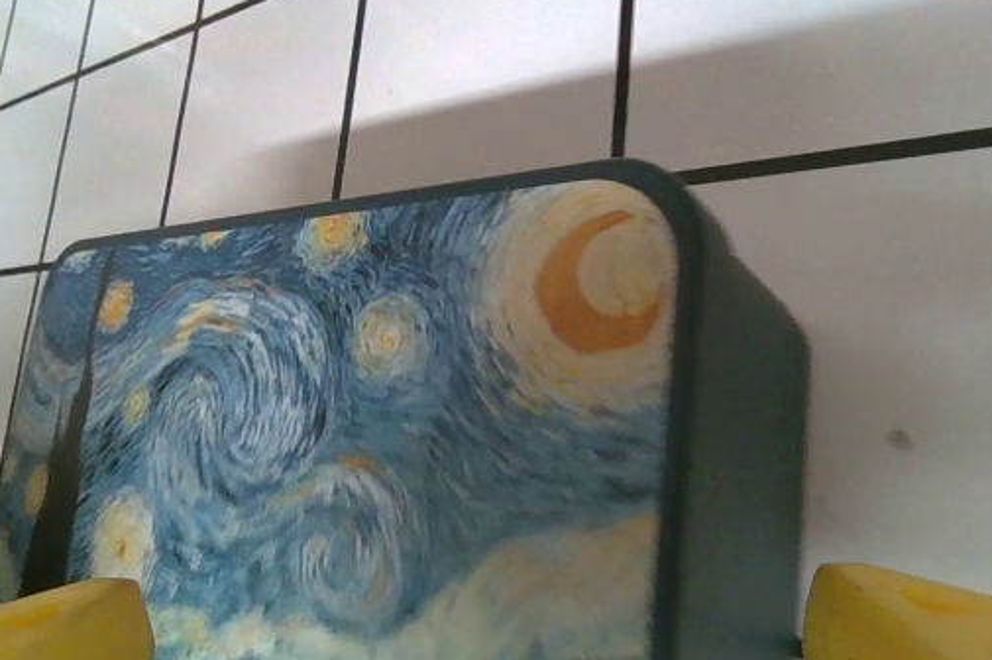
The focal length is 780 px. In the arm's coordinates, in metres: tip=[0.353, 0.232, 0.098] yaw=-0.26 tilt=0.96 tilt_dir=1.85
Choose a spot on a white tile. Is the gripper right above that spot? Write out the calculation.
White tile: pixel (488, 57)
Spot straight below the gripper: (519, 609)
Gap right in the image: about -0.047 m
Gap up in the image: about 0.149 m
Image right, in the arm's axes = (cos(yaw), sin(yaw)) = (cos(-0.26), sin(-0.26)) = (0.966, -0.257)
Image up, in the arm's axes = (-sin(yaw), cos(yaw)) = (0.257, 0.966)
Move = gap right * image right + gap up * image up = -0.047 * (0.966, -0.257) + 0.149 * (0.257, 0.966) = (-0.007, 0.156) m
Goal = tip + move = (0.353, 0.232) + (-0.007, 0.156) = (0.346, 0.388) m
Length of the move = sqrt((-0.007)^2 + 0.156^2) = 0.156 m
Lined up (within 0.02 m)? 0.156 >= 0.02, so no
